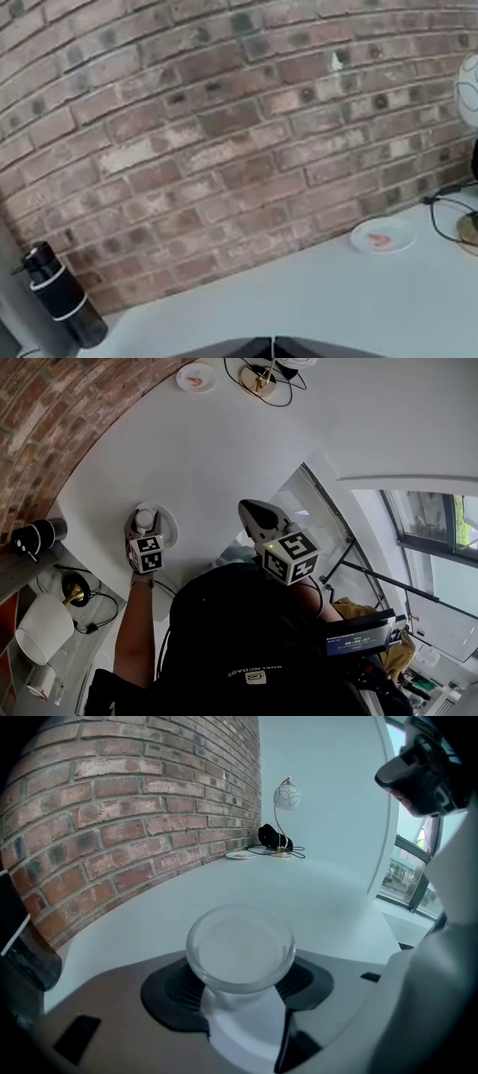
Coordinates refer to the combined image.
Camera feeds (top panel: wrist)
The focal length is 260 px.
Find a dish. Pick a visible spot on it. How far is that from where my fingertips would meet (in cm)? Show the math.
Where the fingertips would meet: at (256, 335), depth ≈ 10.7 cm
Dish: at (382, 238), depth ≈ 57.1 cm
Ahead = object depth - fingertip depth = 57.1 - 10.7 = 46.4 cm
Right of the fingertips ≈ 26.0 cm
Down from the fingertips ≈ 0.7 cm
Distance = √(ahead² + right² + down²) = √(46.4² + 26.0² + 0.7²) = 53.2 cm
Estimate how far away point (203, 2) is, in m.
0.418
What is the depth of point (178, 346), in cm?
45.0
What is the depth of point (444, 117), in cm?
59.7
